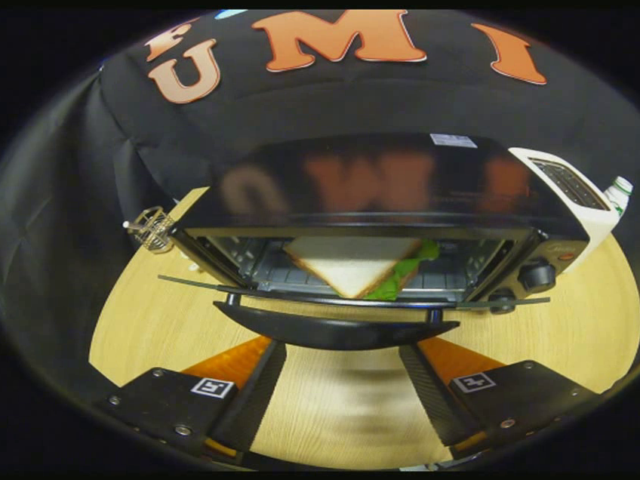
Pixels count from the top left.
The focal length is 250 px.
**What's nearer the camera in this picture, the surface at 173,339 or the surface at 495,378?**
the surface at 495,378

**What's the difference between how far the surface at 227,244 is and how far the black toaster oven @ 378,188 is from the camera?**
around 75 millimeters

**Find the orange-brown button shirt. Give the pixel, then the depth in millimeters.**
This photo doesn't show any orange-brown button shirt.

